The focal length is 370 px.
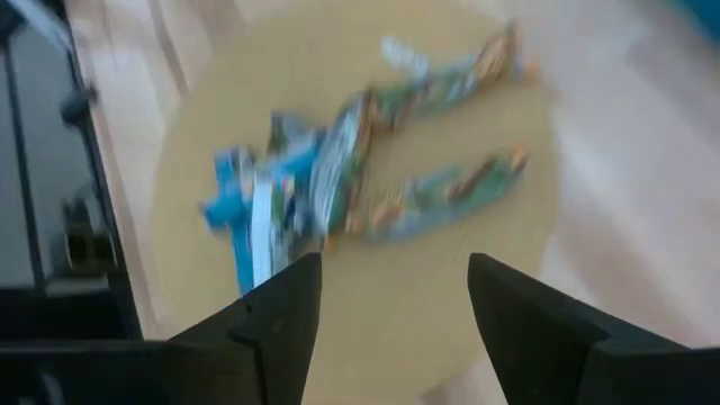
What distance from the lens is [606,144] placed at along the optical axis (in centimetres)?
24.4

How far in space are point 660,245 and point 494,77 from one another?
15.4cm

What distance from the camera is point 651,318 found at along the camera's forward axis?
0.22m

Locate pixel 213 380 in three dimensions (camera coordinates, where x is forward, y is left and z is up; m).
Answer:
(0.044, 0.018, -0.021)

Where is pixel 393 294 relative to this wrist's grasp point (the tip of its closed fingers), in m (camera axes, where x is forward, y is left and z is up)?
(0.165, -0.012, -0.048)

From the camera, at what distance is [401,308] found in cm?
27.0

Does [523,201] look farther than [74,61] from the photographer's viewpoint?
No

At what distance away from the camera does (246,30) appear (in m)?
0.38

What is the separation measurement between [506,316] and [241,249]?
0.26 meters

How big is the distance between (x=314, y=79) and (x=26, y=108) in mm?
450

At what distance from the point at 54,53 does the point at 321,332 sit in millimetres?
543

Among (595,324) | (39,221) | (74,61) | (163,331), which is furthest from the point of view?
(74,61)

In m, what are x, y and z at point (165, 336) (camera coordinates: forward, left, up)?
(0.344, 0.186, -0.124)

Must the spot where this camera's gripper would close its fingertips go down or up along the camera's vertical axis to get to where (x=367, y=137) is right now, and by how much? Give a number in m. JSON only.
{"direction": "up", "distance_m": 0.072}

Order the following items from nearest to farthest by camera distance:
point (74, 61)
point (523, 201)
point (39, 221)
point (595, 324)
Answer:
point (595, 324) < point (523, 201) < point (39, 221) < point (74, 61)

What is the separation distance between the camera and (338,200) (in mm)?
284

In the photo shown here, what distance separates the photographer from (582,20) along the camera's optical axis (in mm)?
264

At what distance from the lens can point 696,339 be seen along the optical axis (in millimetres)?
209

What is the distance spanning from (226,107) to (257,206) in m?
0.14

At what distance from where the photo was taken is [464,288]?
0.844 feet

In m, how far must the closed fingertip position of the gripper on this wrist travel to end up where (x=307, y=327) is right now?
0.03

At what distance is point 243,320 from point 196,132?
0.36m

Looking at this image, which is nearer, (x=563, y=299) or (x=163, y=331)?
(x=563, y=299)

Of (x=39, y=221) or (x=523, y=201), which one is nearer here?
(x=523, y=201)

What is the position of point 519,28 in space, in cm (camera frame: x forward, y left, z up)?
(27.9, -12.0, 13.6)

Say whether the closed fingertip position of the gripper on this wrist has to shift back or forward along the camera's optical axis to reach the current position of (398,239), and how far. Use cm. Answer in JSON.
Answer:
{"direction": "forward", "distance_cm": 17.0}

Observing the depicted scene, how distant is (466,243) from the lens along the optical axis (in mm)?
262
